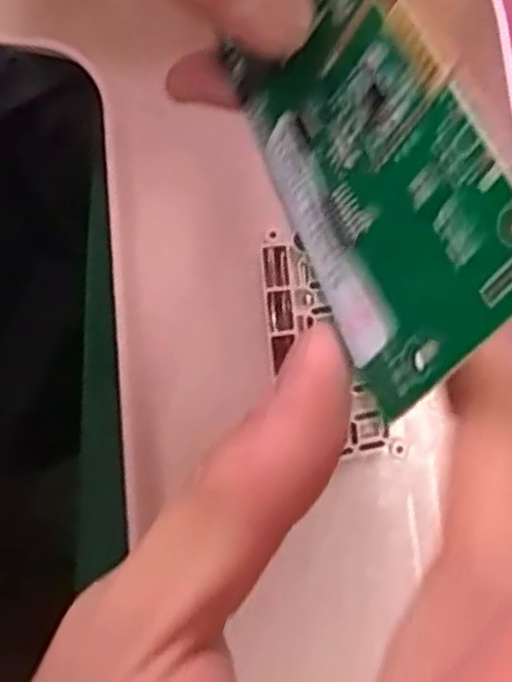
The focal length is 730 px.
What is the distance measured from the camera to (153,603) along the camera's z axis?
0.414 feet

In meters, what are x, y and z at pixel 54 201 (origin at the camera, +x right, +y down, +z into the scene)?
(-0.113, -0.082, 0.430)

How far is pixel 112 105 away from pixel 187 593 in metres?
0.18

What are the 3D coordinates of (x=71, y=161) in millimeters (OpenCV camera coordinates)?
(-107, -108, 437)

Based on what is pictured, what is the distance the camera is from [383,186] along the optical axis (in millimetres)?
114

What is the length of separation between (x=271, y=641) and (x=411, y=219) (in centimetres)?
8.0

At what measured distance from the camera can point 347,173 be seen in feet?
0.40

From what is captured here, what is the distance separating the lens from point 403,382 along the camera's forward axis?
0.12 meters

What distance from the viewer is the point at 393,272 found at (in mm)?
115

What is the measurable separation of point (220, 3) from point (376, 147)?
0.04m

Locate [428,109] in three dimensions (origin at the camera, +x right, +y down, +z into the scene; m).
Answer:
(0.025, -0.034, 0.102)

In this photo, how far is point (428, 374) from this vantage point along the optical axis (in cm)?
11.1

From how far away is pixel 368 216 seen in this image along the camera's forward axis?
118 millimetres

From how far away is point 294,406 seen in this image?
0.12 meters

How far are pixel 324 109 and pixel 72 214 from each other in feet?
1.09

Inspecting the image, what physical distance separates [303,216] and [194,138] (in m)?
0.14

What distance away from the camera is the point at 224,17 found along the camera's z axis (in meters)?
0.12
